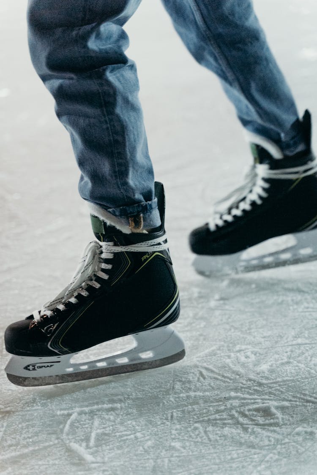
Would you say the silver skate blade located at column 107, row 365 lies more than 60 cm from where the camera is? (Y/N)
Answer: Y
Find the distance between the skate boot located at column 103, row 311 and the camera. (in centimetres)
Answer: About 133.3 cm
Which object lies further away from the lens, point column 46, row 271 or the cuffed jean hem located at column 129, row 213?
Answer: Point column 46, row 271
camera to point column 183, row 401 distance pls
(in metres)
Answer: About 1.270 m
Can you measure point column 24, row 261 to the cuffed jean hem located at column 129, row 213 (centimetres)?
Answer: About 53.3 cm
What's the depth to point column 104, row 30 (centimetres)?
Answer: About 124.6 cm
